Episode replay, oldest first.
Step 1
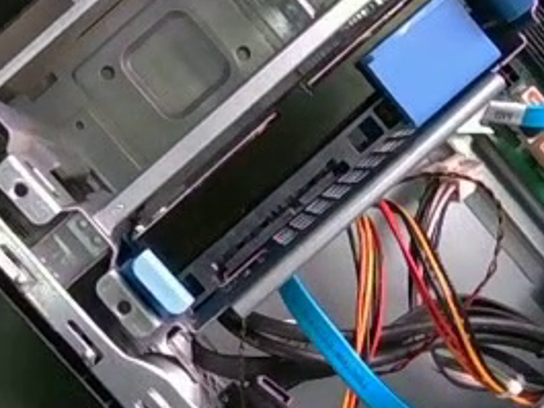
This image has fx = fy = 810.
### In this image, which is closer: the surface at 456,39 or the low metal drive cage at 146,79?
The surface at 456,39

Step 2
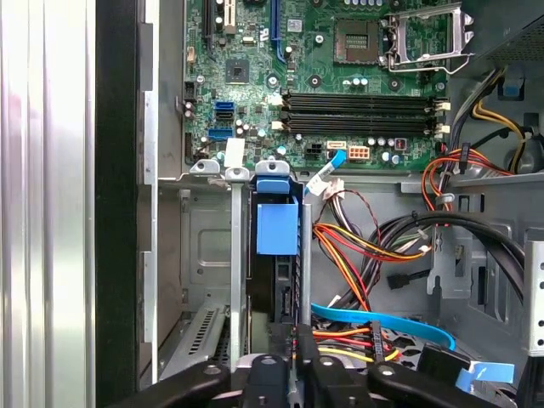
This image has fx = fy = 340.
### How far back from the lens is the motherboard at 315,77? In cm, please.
About 31.4 centimetres

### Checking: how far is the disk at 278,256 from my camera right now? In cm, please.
About 17.9 centimetres

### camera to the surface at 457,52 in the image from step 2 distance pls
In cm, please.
About 29.5 centimetres

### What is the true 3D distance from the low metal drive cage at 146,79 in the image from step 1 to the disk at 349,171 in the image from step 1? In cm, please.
About 16.5 centimetres

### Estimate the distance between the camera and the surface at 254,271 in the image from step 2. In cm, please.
About 17.9 centimetres

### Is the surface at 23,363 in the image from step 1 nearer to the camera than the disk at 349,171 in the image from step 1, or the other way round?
The surface at 23,363 in the image from step 1

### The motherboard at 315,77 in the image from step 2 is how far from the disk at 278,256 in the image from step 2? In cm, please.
About 20.4 centimetres

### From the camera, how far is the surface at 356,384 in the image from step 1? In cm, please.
About 24.1 centimetres

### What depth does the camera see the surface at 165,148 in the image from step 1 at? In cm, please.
About 34.4 centimetres

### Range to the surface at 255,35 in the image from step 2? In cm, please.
About 31.2 centimetres

